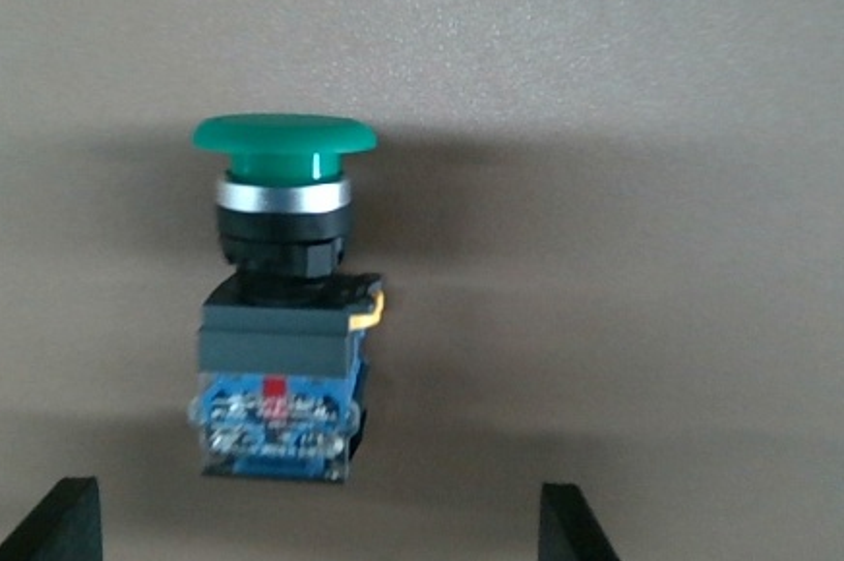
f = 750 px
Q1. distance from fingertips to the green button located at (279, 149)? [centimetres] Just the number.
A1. 7.7

